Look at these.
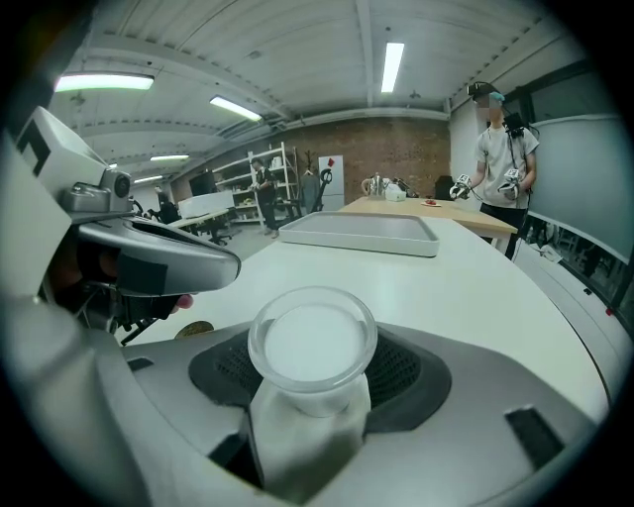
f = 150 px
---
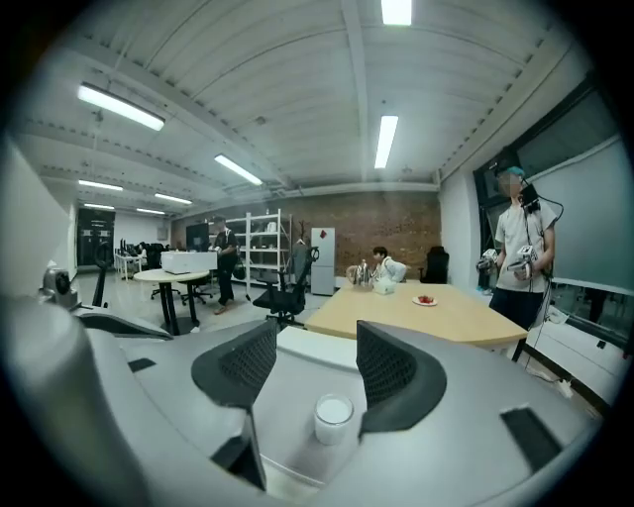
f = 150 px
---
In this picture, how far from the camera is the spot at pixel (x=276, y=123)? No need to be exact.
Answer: ~1.8 m
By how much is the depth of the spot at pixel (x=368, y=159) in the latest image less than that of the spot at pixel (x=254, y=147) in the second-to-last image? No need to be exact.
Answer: 1.1 m
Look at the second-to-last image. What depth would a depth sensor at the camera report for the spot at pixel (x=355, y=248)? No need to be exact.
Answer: ~0.3 m
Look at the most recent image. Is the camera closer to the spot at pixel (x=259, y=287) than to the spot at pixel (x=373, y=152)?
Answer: no
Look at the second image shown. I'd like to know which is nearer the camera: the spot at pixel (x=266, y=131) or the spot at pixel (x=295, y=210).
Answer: the spot at pixel (x=266, y=131)
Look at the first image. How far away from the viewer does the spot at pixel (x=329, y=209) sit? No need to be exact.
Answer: ~3.4 m
